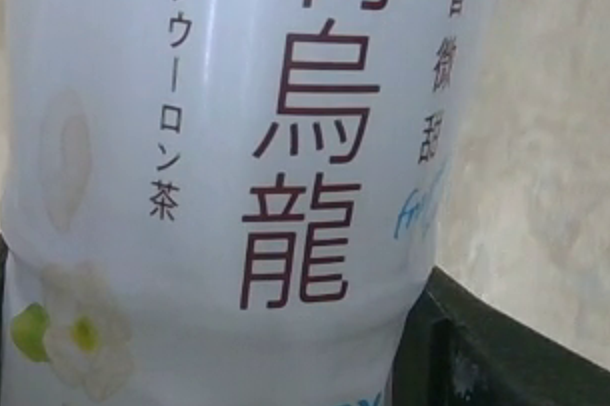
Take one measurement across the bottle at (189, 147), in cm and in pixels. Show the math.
Real span ≈ 4.6 cm
Edge pixels: (12, 145), (450, 152)
Span in pixels = sqrt((450 - 12)^2 + (152 - 145)^2) = 438 px
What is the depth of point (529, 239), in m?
0.198
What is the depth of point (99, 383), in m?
0.090
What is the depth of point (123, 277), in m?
0.085
